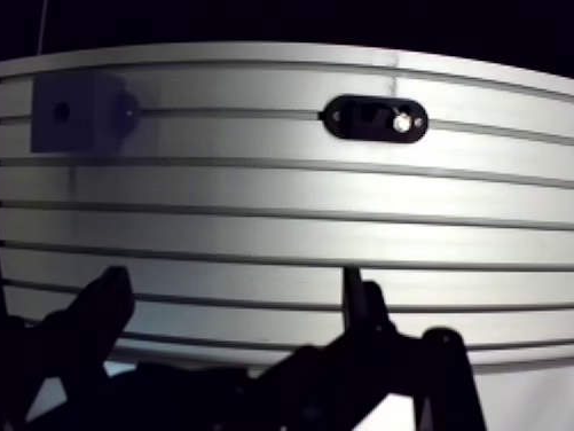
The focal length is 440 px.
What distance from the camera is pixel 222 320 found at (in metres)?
0.470

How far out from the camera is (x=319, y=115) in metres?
0.437

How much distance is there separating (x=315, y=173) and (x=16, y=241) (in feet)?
1.213

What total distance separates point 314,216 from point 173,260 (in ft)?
0.518

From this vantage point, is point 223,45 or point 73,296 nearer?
point 223,45

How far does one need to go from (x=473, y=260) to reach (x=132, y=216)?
374mm

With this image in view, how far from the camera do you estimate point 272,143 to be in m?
0.436

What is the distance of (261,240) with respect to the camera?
1.487 ft

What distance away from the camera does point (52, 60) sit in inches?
16.87

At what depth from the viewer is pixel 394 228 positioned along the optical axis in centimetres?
44.6

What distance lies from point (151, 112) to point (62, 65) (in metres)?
0.128

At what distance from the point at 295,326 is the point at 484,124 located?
296 millimetres

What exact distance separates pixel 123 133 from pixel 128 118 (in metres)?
0.017

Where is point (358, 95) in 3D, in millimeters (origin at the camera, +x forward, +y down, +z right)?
(418, -118, 69)

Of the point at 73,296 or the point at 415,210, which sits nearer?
the point at 415,210

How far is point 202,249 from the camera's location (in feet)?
1.498

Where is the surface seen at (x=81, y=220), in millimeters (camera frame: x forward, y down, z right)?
(457, 5, -231)

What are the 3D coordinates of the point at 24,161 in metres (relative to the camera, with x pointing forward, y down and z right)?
(0.452, -0.066, -0.312)

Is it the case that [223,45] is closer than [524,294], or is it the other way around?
[223,45]

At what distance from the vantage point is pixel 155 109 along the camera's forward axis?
0.437 meters

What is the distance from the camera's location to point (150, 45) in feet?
1.402
